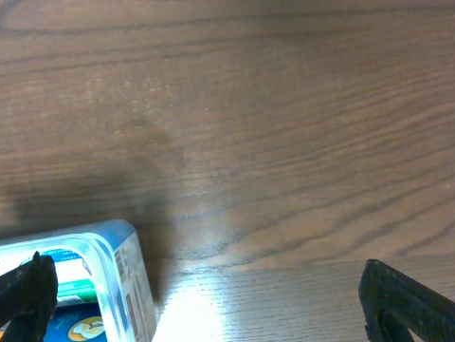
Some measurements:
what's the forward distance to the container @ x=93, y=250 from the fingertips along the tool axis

7.6cm

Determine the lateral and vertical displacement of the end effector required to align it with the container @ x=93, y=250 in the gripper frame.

left by 6.9cm and down by 5.0cm

